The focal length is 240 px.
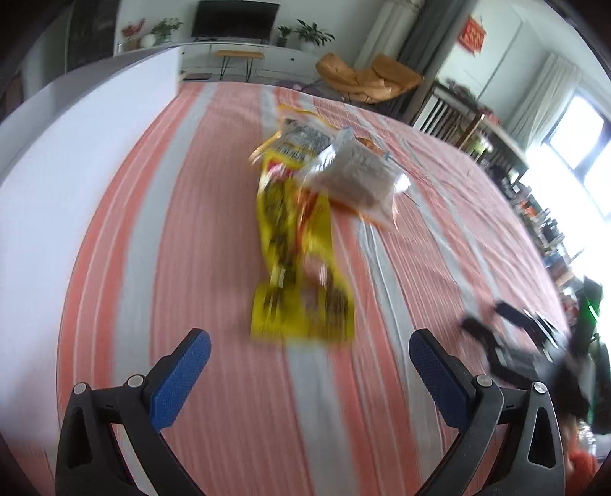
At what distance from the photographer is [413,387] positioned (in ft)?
0.48

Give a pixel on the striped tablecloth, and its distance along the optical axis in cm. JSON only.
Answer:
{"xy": [214, 237], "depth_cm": 16.9}

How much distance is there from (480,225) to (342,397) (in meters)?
0.38

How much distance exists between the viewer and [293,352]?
0.14 m

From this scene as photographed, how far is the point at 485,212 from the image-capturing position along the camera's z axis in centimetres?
37.9

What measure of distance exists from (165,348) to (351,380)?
120 millimetres

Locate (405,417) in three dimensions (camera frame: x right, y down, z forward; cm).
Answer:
(6.9, 11.2, 13.3)

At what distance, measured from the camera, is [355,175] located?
21.0 centimetres

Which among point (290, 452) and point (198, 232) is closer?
point (290, 452)

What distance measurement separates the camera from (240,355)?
0.13 meters

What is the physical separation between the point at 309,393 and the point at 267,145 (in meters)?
0.22

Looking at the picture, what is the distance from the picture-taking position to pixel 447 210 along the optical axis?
30.9cm

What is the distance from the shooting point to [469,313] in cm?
20.7

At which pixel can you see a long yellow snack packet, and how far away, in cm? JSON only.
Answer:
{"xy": [296, 260], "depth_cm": 16.3}

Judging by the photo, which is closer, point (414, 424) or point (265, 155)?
point (414, 424)

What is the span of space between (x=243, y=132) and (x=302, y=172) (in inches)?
5.07

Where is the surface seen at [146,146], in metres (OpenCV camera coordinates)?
(-0.191, -0.136, 0.203)

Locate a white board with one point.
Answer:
(76, 145)

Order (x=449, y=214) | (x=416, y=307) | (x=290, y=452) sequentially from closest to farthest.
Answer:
(x=290, y=452)
(x=416, y=307)
(x=449, y=214)

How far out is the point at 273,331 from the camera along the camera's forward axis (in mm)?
143
